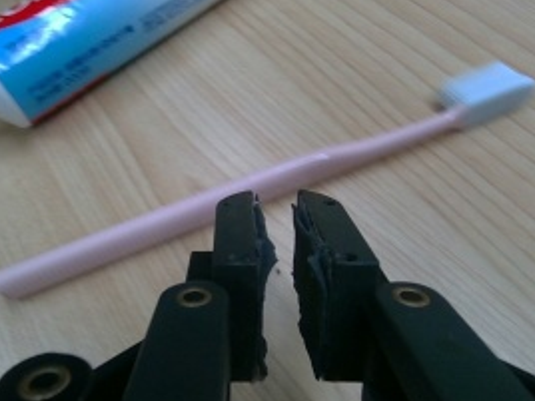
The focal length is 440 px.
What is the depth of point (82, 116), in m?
0.176
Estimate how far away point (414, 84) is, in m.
0.162
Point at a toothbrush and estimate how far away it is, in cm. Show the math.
Pixel: (482, 94)
Endpoints: (6, 295), (527, 76)
Apparent size = √((527 - 6)² + (295 - 76)²) = 565 px
Real size ≈ 18.8 cm
Depth = focal length × real size / apparent size = 440 × 18.8 / 565 = 14.6 cm
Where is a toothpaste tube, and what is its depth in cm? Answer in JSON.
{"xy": [50, 48], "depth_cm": 15.5}
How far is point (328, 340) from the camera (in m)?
0.075
